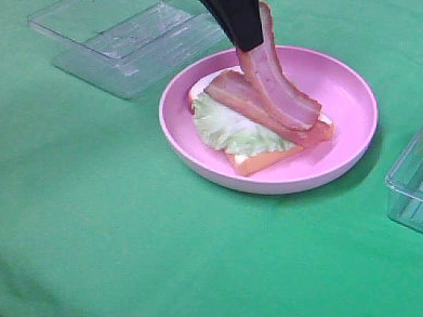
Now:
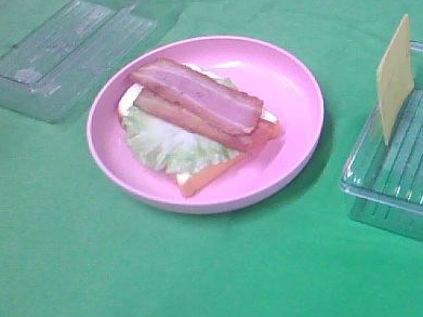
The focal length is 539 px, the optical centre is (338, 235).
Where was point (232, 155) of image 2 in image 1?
[287, 146]
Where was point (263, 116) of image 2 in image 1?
[320, 118]
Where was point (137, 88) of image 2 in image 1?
[210, 78]
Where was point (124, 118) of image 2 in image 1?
[194, 101]
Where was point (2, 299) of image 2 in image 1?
[58, 238]
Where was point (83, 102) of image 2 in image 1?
[157, 86]
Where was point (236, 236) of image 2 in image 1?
[281, 217]
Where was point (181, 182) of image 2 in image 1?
[238, 162]
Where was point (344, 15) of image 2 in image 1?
[403, 48]
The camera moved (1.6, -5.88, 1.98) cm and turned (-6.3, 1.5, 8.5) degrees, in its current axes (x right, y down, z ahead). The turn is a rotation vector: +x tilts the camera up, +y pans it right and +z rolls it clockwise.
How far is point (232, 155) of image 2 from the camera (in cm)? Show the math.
In image 1: (287, 146)
Lens distortion: small
Corrected for the turn = (287, 146) rotated by (6.3, -1.5, -8.5) degrees = (254, 93)
Shift in y = 93 - 155 = -62 px
Pixels from centre = 93 - 235 = -142 px
Depth = (focal length · move down - pixels from centre · move ahead) / shift = (539 · (-5.88) - (-142) · 1.98) / (-62) = (-3169.32 - (-281.16)) / (-62) = -2888.16 / (-62) = 46.6 cm
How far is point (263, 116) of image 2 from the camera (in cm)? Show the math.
In image 1: (320, 118)
Lens distortion: small
Corrected for the turn = (320, 118) rotated by (6.3, -1.5, -8.5) degrees = (283, 59)
Shift in y = 59 - 116 = -57 px
Pixels from centre = 59 - 235 = -176 px
Depth = (focal length · move down - pixels from centre · move ahead) / shift = (539 · (-5.88) - (-176) · 1.98) / (-57) = (-3169.32 - (-348.48)) / (-57) = -2820.84 / (-57) = 49.5 cm
